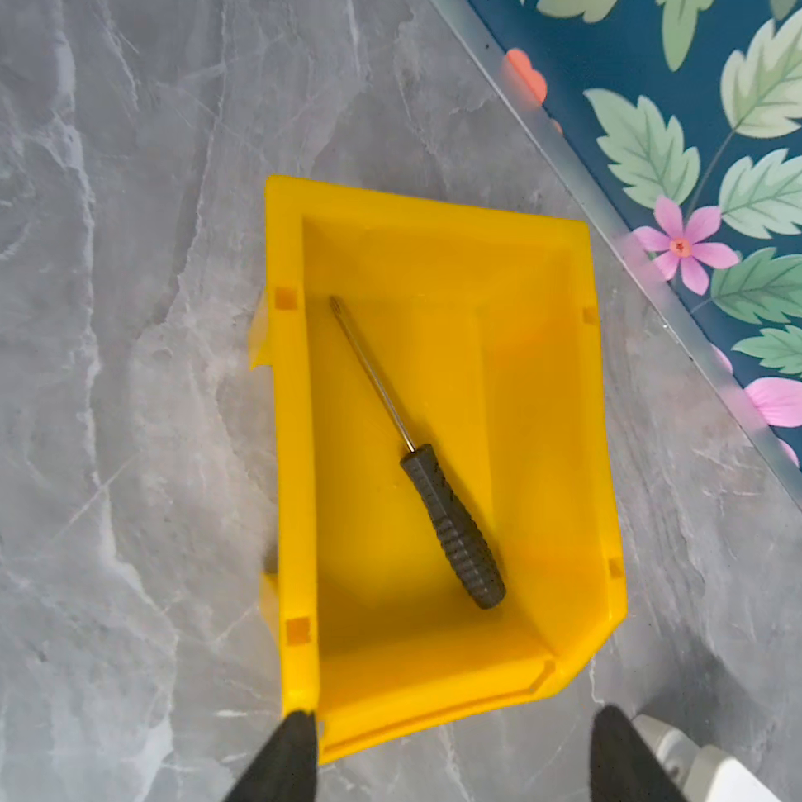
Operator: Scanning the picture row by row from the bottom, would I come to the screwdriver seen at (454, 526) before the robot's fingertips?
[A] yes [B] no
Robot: [B]
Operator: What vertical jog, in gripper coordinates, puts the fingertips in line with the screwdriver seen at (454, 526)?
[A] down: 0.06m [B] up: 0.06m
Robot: [A]
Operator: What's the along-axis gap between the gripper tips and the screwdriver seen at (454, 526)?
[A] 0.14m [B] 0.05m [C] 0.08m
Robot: [A]
